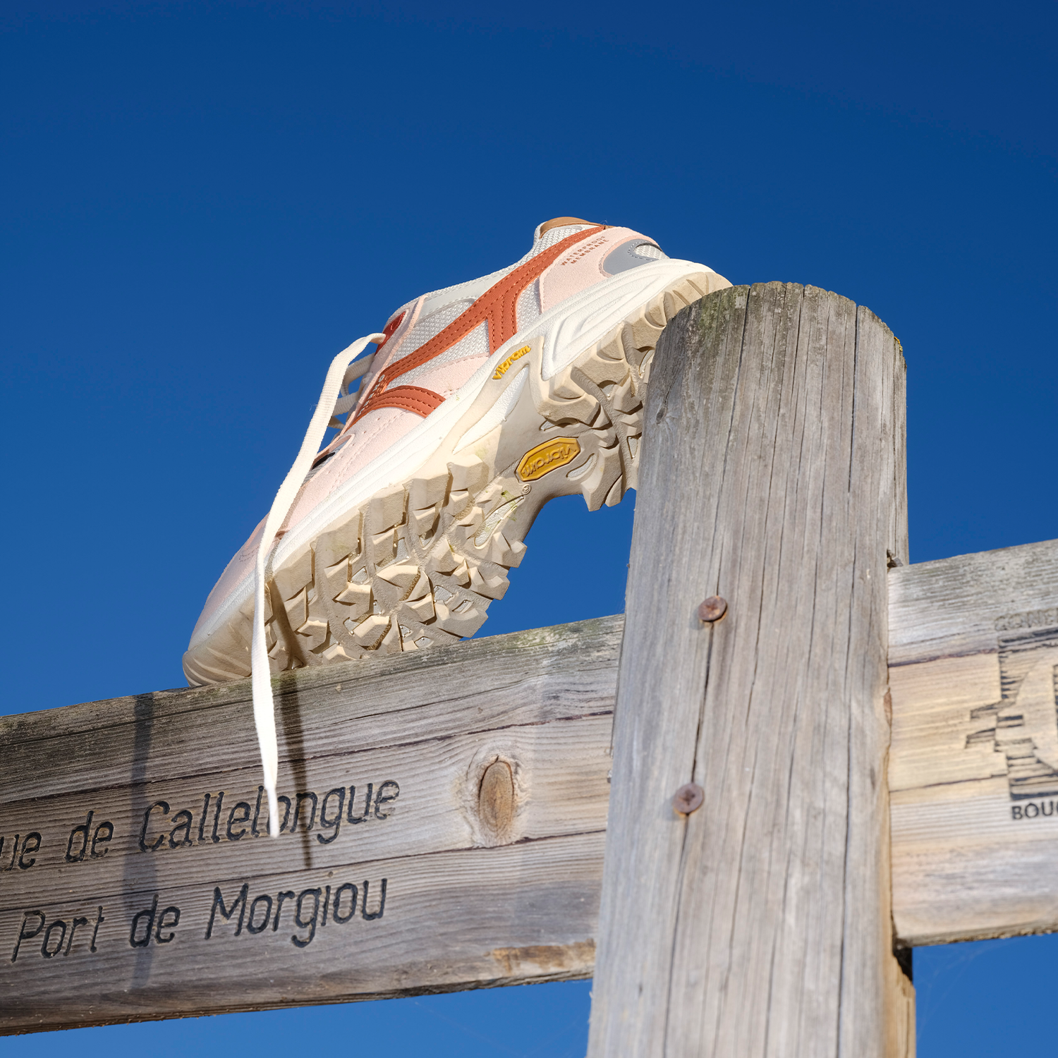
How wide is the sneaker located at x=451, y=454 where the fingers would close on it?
About 4.0 inches

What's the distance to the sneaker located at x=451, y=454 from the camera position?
About 30.6 inches

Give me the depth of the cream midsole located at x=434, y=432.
About 30.9 inches

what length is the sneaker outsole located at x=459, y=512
About 10.5 inches

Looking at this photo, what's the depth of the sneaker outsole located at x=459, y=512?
About 31.1 inches

